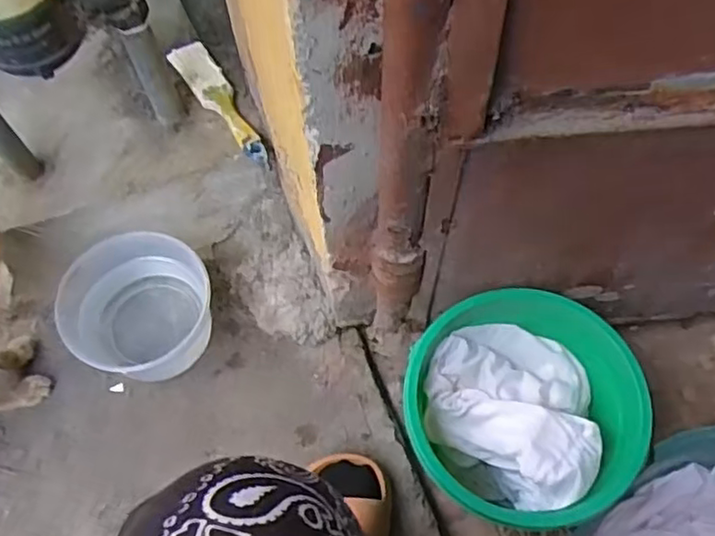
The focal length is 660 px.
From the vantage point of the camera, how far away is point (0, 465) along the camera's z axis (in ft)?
2.177

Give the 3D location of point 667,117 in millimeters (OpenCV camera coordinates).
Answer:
(182, -88, 390)

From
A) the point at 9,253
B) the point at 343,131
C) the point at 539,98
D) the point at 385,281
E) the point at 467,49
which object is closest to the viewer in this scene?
the point at 467,49

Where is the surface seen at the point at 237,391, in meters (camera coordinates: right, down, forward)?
(-0.125, 0.129, 0.690)

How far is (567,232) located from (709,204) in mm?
104

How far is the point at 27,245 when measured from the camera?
661mm

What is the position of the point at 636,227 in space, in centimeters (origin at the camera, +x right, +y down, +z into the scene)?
(21.8, -3.2, 52.1)

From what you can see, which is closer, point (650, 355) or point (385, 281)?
point (385, 281)

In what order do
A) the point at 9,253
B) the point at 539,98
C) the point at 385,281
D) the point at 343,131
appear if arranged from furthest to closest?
the point at 9,253
the point at 385,281
the point at 343,131
the point at 539,98

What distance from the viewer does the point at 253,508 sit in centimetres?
22.2

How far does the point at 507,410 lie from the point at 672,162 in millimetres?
241

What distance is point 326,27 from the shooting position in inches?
13.90

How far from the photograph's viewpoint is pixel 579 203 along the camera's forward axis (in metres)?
0.493

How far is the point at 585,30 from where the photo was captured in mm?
360

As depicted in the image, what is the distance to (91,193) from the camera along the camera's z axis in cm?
67.6

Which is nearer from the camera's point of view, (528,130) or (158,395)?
(528,130)

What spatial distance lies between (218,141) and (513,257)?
1.066ft

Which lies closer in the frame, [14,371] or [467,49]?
[467,49]

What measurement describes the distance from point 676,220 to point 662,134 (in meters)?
0.128

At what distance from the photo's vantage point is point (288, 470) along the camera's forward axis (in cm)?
25.4

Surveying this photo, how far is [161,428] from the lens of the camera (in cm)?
66.3

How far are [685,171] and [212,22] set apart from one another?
0.568 m

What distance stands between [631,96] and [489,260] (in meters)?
0.196
